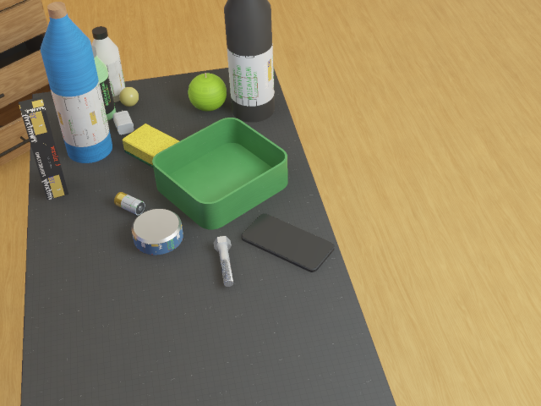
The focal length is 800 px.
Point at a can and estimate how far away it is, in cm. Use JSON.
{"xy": [157, 232], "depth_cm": 134.7}
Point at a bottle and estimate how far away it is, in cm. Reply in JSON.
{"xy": [75, 88], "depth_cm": 142.6}
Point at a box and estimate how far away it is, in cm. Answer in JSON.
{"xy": [43, 147], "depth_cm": 139.1}
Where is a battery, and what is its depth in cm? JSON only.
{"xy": [129, 203], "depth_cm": 141.9}
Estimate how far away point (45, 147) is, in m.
1.39
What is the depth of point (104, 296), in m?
1.29
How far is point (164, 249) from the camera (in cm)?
134.6
